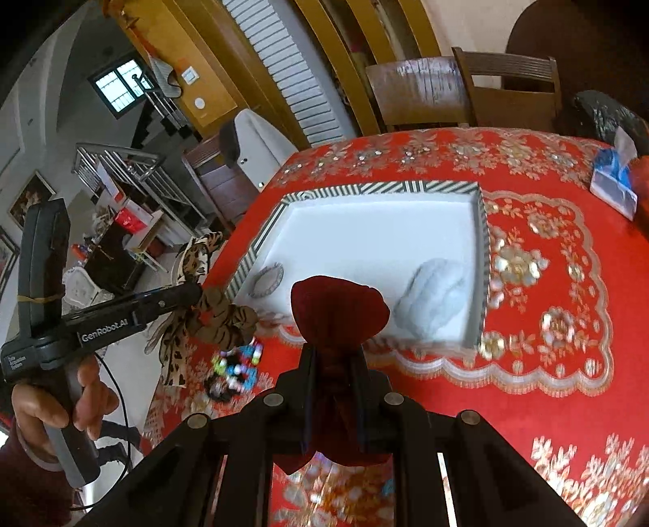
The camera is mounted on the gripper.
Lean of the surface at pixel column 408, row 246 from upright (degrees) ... 89 deg
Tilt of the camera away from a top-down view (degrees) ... 46 deg
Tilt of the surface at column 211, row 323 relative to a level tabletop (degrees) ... 36 deg
